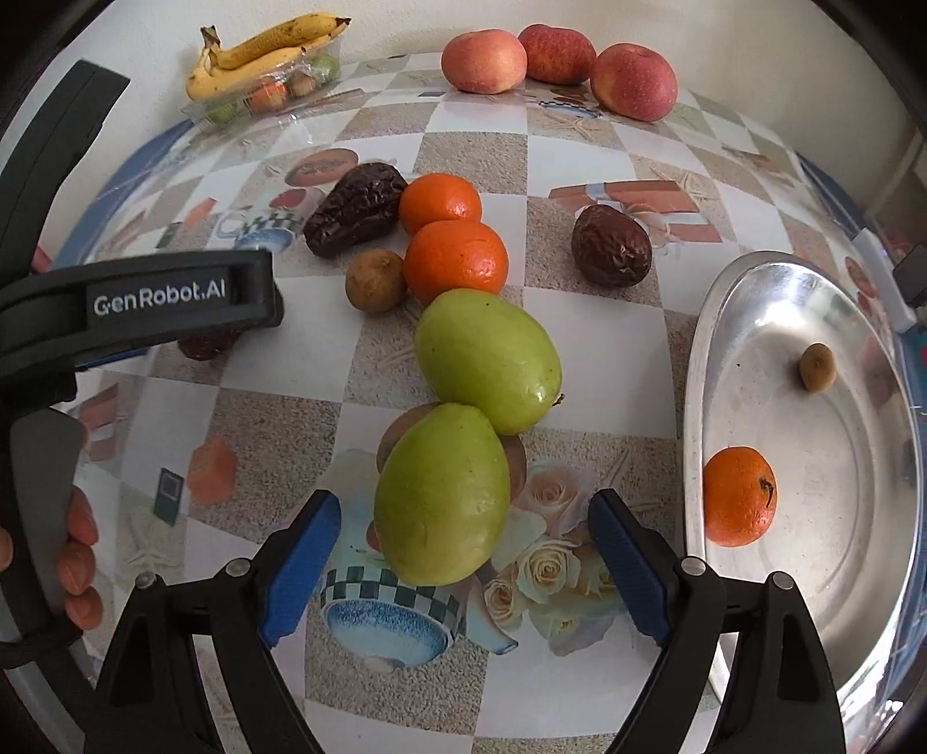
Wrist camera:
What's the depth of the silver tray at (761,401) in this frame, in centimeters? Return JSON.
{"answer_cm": 12.8}
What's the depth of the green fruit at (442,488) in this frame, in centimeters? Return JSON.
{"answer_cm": 8.7}
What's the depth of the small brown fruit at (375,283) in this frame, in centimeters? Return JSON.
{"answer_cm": 13.0}
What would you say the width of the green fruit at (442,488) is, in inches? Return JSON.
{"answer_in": 1.5}
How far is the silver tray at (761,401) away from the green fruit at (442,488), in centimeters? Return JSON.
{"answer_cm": 15.7}
